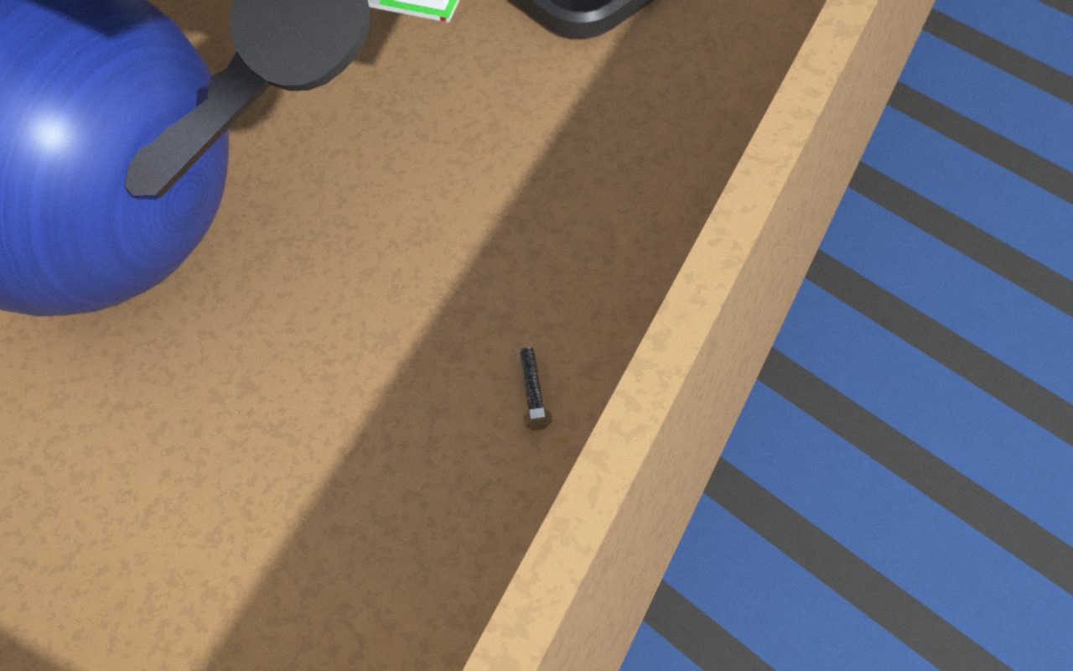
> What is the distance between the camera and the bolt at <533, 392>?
213 millimetres
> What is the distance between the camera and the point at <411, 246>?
238 millimetres
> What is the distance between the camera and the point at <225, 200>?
247 millimetres
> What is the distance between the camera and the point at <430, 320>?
227 millimetres
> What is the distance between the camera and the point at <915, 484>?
207 millimetres
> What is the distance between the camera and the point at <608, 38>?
269 millimetres
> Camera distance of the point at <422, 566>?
199 millimetres
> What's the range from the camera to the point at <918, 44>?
267 millimetres
